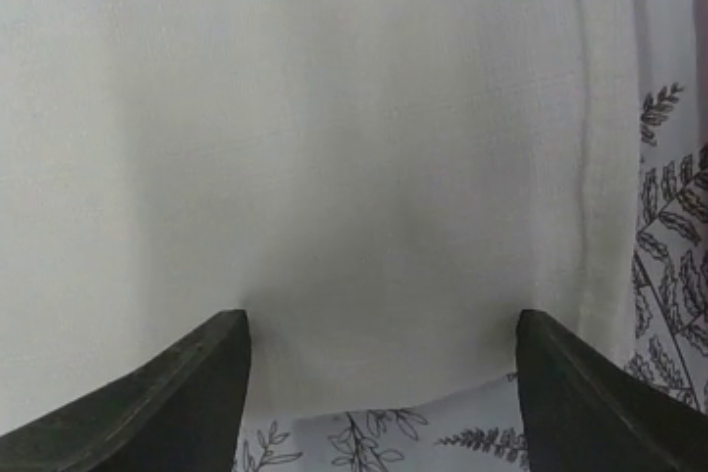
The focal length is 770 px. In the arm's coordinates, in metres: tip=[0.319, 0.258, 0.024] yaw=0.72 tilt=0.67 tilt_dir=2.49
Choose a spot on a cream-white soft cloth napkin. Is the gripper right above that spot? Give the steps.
Cream-white soft cloth napkin: pixel (144, 42)
Where the gripper would land: (384, 322)
Error right in the image ≈ -0.048 m
Error up in the image ≈ 0.056 m
Image right, in the arm's axes = (cos(yaw), sin(yaw)) = (cos(0.72), sin(0.72)) = (0.752, 0.659)
Image up, in the arm's axes = (-sin(yaw), cos(yaw)) = (-0.659, 0.752)
Move = error right × image right + error up × image up = -0.048 × (0.752, 0.659) + 0.056 × (-0.659, 0.752) = (-0.073, 0.010) m
New position = tip + move = (0.319, 0.258) + (-0.073, 0.010) = (0.246, 0.268) m
Length of the move = √((-0.073)² + 0.010²) = 0.074 m
Lined up (within 0.02 m)? 0.074 ≥ 0.02, so no
